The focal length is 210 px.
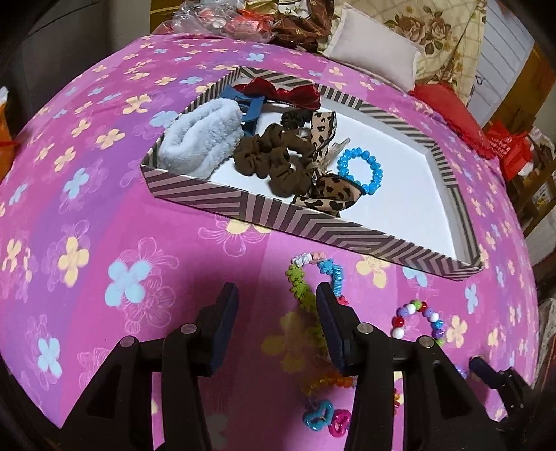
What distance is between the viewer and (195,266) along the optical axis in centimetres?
13.5

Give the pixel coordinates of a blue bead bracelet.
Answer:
(361, 170)

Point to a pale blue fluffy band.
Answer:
(202, 141)

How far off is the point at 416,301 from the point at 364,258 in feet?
0.205

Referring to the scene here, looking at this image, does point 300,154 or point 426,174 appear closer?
point 300,154

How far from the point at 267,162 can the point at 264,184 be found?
19mm

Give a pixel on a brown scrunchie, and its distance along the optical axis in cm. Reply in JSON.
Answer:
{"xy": [275, 156], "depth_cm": 15.8}

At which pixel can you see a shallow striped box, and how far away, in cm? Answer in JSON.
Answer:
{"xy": [313, 229], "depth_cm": 14.5}

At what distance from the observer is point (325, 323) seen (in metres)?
0.091

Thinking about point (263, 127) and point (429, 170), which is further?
point (429, 170)

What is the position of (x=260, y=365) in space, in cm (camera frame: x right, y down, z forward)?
(-1.1, 8.2, 11.4)

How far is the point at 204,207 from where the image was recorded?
149 millimetres

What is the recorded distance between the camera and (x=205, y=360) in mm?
61

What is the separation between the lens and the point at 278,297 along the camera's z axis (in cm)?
13.8

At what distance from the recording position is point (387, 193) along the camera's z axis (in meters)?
0.208

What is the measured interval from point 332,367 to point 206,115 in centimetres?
20.8

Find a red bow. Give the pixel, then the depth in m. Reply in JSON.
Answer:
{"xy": [281, 92], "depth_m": 0.207}

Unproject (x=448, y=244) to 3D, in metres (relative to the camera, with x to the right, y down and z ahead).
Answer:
(0.207, 0.013, 0.199)

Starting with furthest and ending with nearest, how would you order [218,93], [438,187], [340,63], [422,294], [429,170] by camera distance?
[340,63] > [429,170] > [438,187] > [218,93] > [422,294]

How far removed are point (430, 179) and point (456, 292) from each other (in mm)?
171

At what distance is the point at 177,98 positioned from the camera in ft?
0.735

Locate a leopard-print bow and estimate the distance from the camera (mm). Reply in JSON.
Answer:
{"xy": [328, 198], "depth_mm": 134}

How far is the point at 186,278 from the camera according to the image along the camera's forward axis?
130 mm
